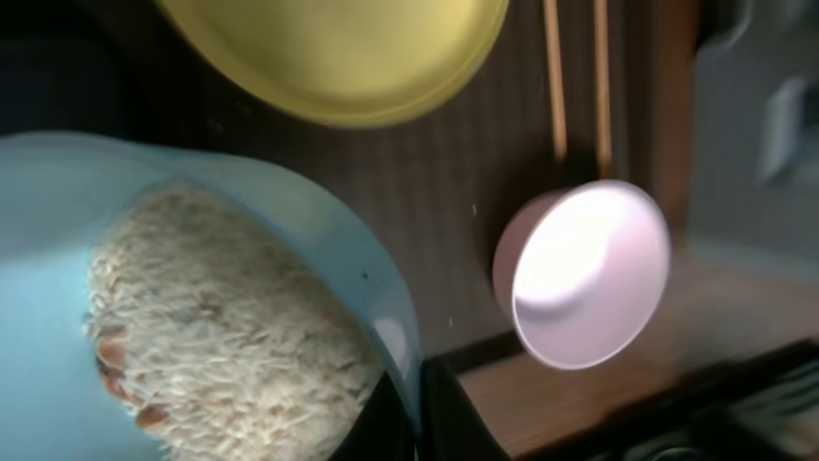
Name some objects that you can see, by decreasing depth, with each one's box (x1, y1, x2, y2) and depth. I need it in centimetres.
1. pink cup: [493, 181, 671, 369]; 30.8 cm
2. wooden chopstick: [594, 0, 612, 178]; 29.3 cm
3. brown placemat: [203, 0, 563, 356]; 26.3 cm
4. wooden chopstick: [544, 0, 567, 163]; 26.2 cm
5. yellow bowl: [156, 0, 508, 127]; 22.6 cm

